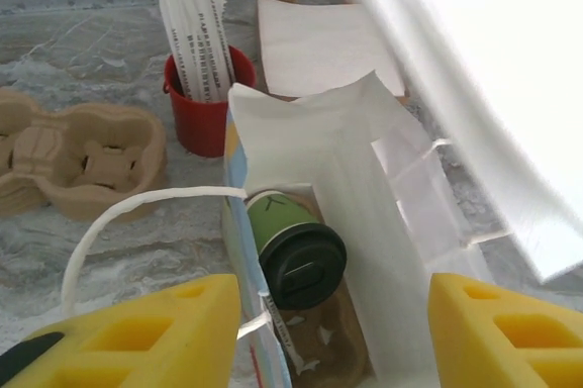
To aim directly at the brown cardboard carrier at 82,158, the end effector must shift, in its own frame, down.
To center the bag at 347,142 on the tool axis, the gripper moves 0.012 m right and 0.079 m down.
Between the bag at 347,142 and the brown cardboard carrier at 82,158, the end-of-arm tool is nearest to the bag.
